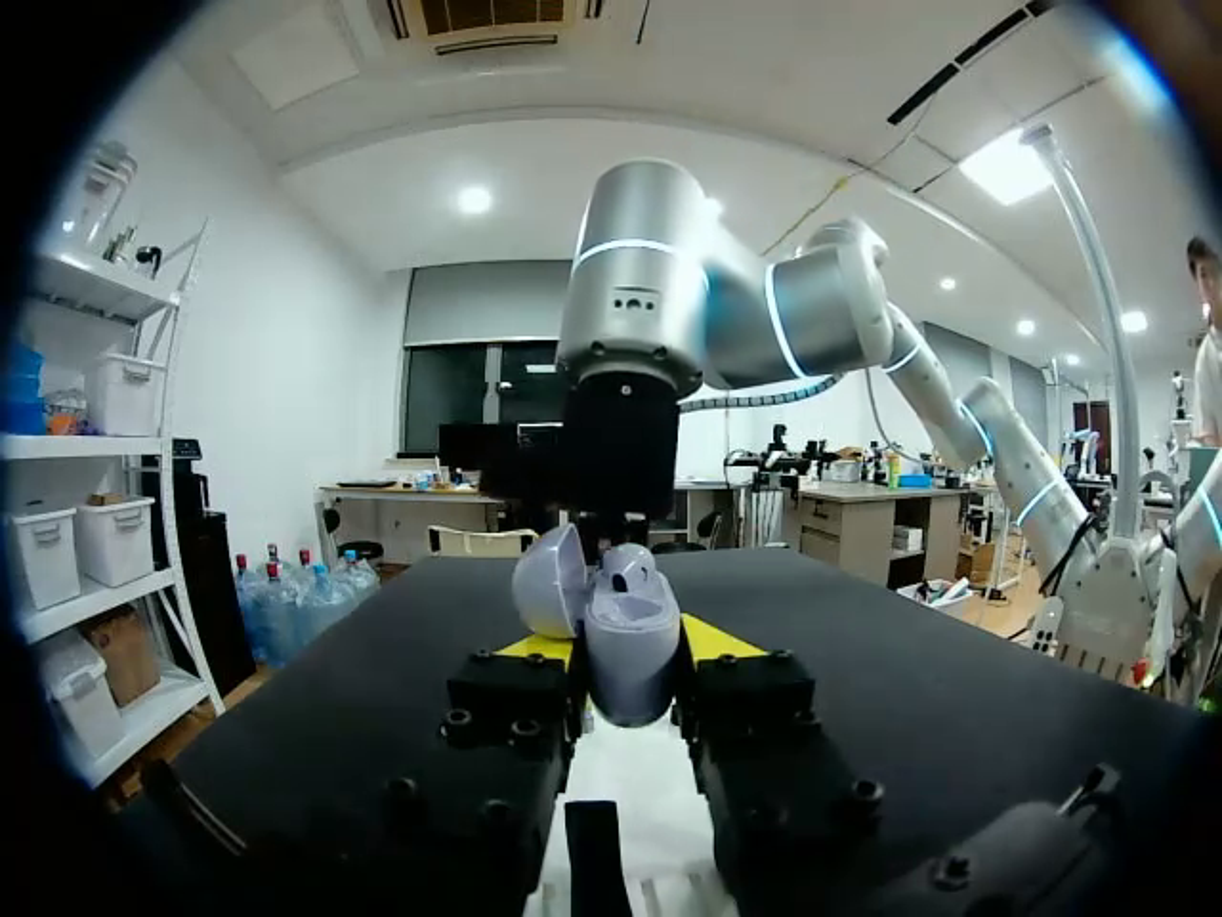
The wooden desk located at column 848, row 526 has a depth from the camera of 66.2 in.
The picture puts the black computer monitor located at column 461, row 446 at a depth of 100.9 in.
